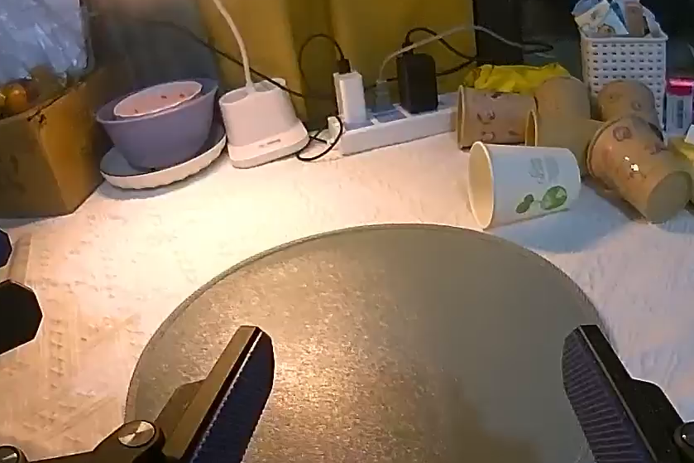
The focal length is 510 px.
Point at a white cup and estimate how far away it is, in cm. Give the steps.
Location: (514, 180)
Edge pixels: (469, 185), (580, 185)
Size in the image = 580 − 469 = 111 px
Physical size ≈ 9.6 cm
Distance from the camera = focal length × physical size ÷ size in the image = 510 × 9.6 ÷ 111 = 44.1 cm
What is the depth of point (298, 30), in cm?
61.3
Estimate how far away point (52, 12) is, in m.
0.526
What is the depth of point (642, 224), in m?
0.408
